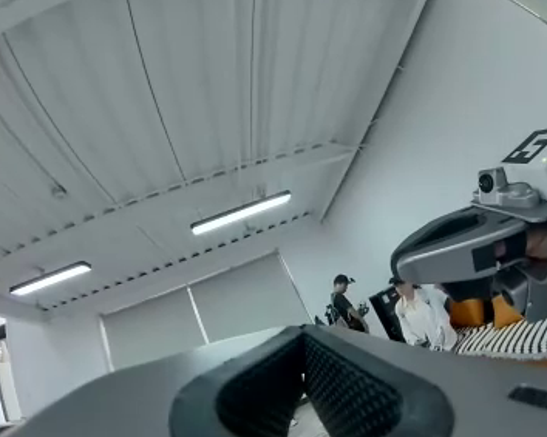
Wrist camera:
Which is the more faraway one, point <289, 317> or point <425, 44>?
Point <289, 317>.

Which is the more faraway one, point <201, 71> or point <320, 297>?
Point <320, 297>.

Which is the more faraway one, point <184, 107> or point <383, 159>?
Point <383, 159>.

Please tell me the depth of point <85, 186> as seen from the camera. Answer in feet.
Roughly 5.7 ft.

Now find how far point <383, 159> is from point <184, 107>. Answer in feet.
Roughly 7.2 ft.

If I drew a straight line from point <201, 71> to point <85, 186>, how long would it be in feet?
Roughly 4.5 ft.

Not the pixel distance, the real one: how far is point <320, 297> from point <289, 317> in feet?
Roughly 2.1 ft.

